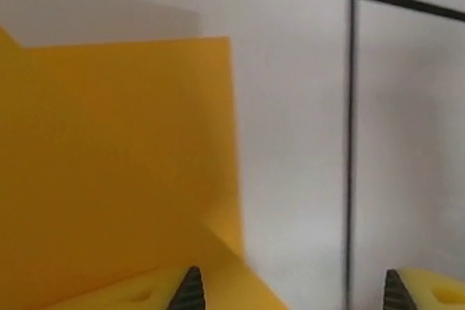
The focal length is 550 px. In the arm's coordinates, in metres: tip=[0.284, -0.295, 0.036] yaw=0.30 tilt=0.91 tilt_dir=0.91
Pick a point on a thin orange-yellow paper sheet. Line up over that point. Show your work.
Thin orange-yellow paper sheet: pixel (0, 206)
Going straight down, the gripper lands at: (217, 266)
Error right in the picture ≈ -0.041 m
Error up in the picture ≈ 0.018 m
Picture right, in the arm's axes = (cos(yaw), sin(yaw)) = (cos(0.30), sin(0.30)) = (0.955, 0.296)
Picture up, in the arm's axes = (-sin(yaw), cos(yaw)) = (-0.296, 0.955)
Move = error right * picture right + error up * picture up = -0.041 * (0.955, 0.296) + 0.018 * (-0.296, 0.955) = (-0.044, 0.005) m
New position = tip + move = (0.284, -0.295) + (-0.044, 0.005) = (0.240, -0.290) m
Distance to move = sqrt((-0.044)^2 + 0.005^2) = 0.044 m
Lined up before moving (within 0.02 m)? 0.044 >= 0.02, so no
